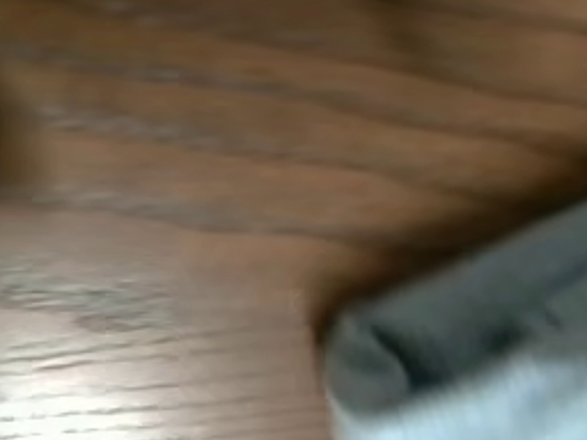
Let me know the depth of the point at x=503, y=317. Somewhere near 165mm.
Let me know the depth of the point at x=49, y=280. Somewhere near 135mm.
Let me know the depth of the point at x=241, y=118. Somewhere near 139mm.
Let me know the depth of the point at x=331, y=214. Somewhere near 150mm.
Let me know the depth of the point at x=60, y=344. Somewhere near 140mm.
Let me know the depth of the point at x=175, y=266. Somewhere near 143mm.
